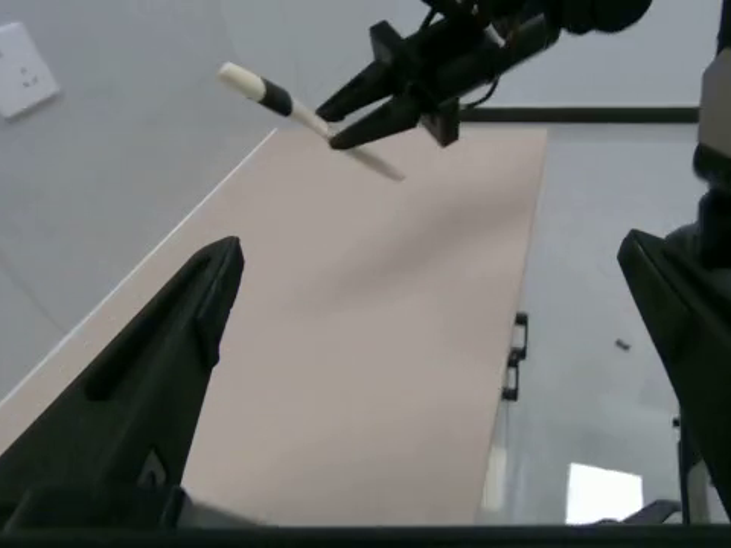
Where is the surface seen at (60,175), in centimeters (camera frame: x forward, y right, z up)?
(64.0, -38.0, 12.3)

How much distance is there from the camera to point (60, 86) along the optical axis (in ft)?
2.058

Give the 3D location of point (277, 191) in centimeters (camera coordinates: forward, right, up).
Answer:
(85.3, -14.7, 14.1)

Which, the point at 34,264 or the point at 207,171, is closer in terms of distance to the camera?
the point at 34,264

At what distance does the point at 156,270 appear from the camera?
29.15 inches

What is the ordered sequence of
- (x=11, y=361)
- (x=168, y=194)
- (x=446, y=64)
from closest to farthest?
(x=446, y=64), (x=11, y=361), (x=168, y=194)

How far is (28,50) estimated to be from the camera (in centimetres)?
59.0

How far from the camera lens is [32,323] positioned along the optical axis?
619mm

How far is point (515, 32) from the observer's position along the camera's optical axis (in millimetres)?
366

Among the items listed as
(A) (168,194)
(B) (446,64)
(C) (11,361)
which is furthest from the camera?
(A) (168,194)

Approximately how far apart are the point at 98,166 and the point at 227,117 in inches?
11.91

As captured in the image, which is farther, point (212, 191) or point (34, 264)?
point (212, 191)

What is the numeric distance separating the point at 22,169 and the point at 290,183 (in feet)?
1.262

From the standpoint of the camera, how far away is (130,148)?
0.729 m

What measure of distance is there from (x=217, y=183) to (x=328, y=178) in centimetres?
21.1

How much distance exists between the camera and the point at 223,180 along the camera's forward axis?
91.8 cm

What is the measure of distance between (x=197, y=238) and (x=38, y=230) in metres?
0.213

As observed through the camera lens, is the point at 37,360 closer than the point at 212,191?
Yes

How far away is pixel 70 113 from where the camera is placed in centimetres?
64.2

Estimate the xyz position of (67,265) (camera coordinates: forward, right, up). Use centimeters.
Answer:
(66.1, -38.3, 1.1)

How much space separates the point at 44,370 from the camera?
2.047 ft

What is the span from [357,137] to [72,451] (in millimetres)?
348

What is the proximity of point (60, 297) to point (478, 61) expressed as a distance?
583mm
